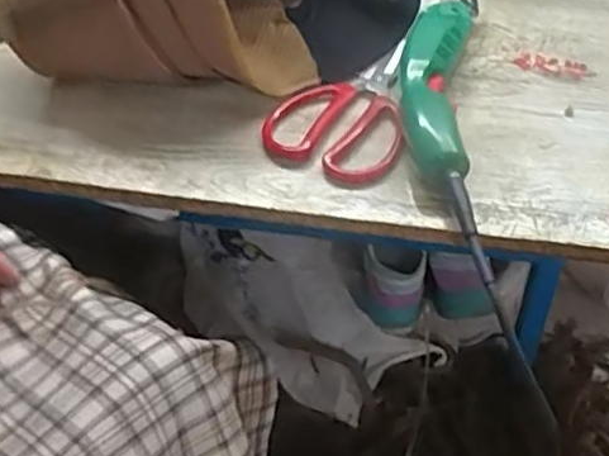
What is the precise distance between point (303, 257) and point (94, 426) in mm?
532

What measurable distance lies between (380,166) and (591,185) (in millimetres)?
164

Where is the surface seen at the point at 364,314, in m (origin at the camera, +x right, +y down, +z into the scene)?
(0.079, 0.111, 0.963)

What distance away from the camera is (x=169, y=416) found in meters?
0.50

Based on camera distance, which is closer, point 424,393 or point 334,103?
point 334,103

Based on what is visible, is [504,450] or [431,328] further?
[431,328]

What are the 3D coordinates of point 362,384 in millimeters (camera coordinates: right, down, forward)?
(76, 196, 939)

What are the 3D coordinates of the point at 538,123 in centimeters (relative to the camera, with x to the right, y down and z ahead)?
(19.5, -8.7, 59.9)

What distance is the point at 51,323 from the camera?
545mm

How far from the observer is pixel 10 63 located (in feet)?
2.27

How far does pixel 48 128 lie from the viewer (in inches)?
24.64

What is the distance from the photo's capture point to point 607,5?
72.6cm

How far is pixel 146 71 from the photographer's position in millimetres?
624

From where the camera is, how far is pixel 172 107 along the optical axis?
63.6cm

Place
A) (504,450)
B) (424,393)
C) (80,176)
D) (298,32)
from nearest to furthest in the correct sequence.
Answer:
(80,176) < (298,32) < (504,450) < (424,393)

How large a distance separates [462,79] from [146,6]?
0.854ft

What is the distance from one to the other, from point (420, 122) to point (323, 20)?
15.2 cm

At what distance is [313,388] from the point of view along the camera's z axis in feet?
3.11

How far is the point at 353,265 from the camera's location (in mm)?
1045

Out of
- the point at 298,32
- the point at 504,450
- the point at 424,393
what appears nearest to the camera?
the point at 298,32

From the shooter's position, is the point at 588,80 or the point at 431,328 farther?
the point at 431,328

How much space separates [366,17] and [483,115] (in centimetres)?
14.9

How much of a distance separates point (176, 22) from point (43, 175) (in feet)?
0.48
